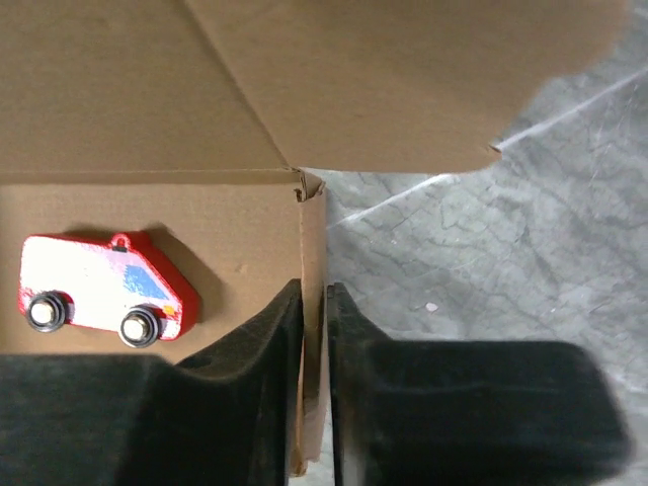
How far into the scene is point (504,260), counting from the camera? Round it.
=> Around 16 cm.
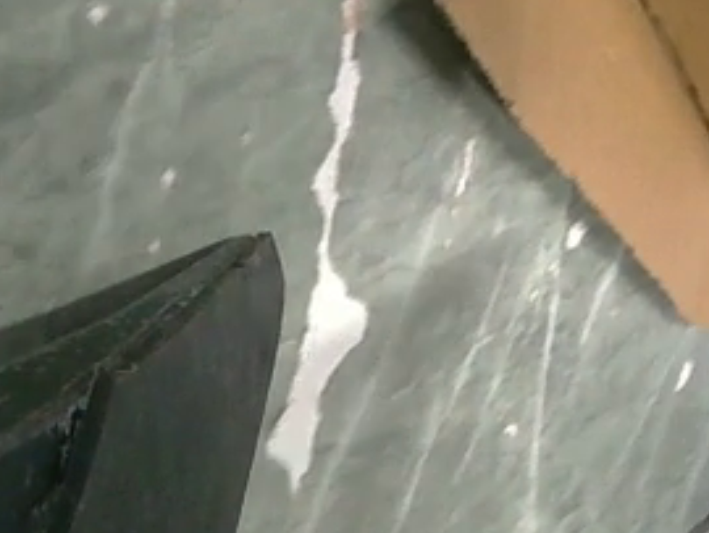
How far into the scene is point (237,221), counting from the camera? Round it.
=> Around 15 cm.
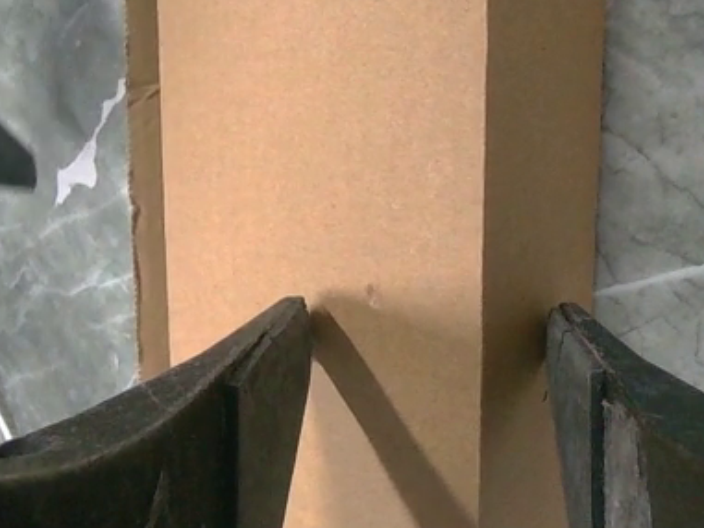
How far into the scene is point (148,456), counting from the camera? Round it.
=> Around 8 cm.
